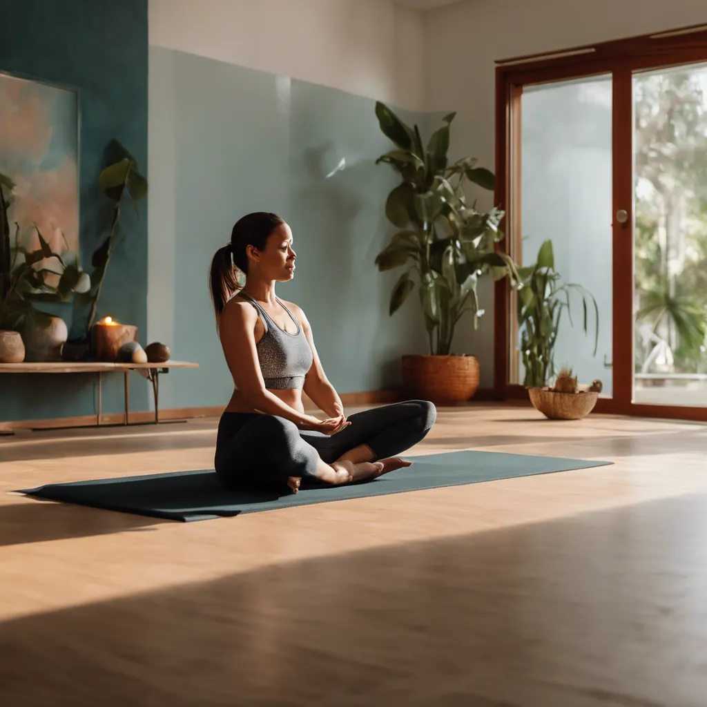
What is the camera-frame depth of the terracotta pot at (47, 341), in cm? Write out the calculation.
Opposite edges: (44, 314), (44, 362)
True size parallel to the image plane ≈ 23.1 cm
Apparent size = 362 - 314 = 48 px
Focal length ≈ 1050 px
Distance = focal length · true size / apparent size = 1050 · 23.1 / 48 = 505.3 cm
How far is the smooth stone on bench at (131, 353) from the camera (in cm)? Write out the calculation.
Opposite edges: (118, 352), (145, 352)
True size parallel to the image plane ≈ 13.4 cm
Apparent size = 145 - 118 = 27 px
Distance = focal length · true size / apparent size = 1050 · 13.4 / 27 = 521.1 cm
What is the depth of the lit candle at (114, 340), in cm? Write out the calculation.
Opposite edges: (91, 338), (136, 338)
True size parallel to the image plane ≈ 22.7 cm
Apparent size = 136 - 91 = 45 px
Distance = focal length · true size / apparent size = 1050 · 22.7 / 45 = 529.7 cm
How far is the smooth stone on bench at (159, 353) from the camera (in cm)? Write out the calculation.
Opposite edges: (145, 352), (170, 352)
True size parallel to the image plane ≈ 13.0 cm
Apparent size = 170 - 145 = 25 px
Distance = focal length · true size / apparent size = 1050 · 13.0 / 25 = 546.0 cm
